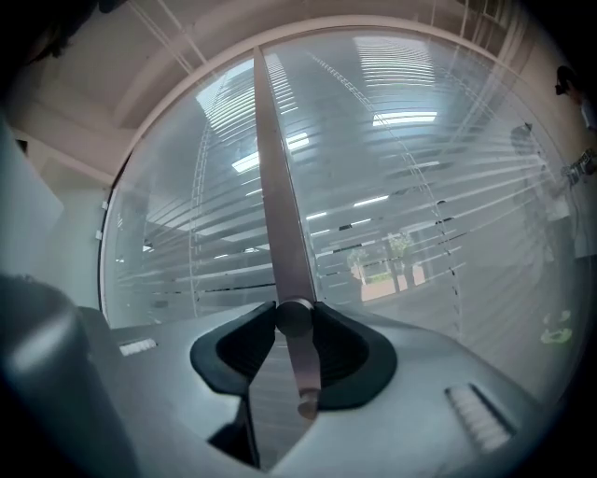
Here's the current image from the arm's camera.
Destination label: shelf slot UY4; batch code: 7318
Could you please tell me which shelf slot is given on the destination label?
The shelf slot given is UY4.
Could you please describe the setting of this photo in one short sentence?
It is an indoor space with a large glass panel and slatted blinds.
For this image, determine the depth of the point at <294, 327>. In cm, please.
9.8
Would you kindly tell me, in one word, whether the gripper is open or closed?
Closed
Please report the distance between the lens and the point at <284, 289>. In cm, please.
11.0
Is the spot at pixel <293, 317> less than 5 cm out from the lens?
No.
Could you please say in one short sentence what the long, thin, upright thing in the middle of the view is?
It looks like a long, flat, brownish-grey strip with a tapered shape.
